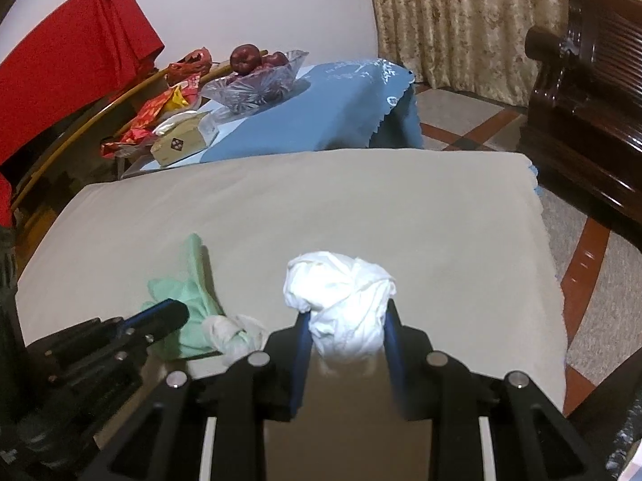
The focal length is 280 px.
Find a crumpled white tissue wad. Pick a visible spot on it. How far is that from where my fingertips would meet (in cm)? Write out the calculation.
Where the fingertips would meet: at (349, 317), depth ~ 12.9 cm
Crumpled white tissue wad: at (342, 297), depth ~ 10.0 cm
Forward = object depth - fingertip depth = 10.0 - 12.9 = -2.9 cm
Right of the fingertips ~ -0.3 cm
Down from the fingertips ~ -1.6 cm
Total distance = sqrt(forward**2 + right**2 + down**2) = sqrt((-2.9)**2 + (-0.3)**2 + (-1.6)**2) = 3.3 cm
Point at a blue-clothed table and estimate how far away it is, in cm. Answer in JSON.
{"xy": [347, 114], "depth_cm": 45.1}
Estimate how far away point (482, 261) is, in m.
0.187
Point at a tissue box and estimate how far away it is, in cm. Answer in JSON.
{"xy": [181, 143], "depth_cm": 41.4}
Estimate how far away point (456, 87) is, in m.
1.690
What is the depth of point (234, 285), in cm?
21.2
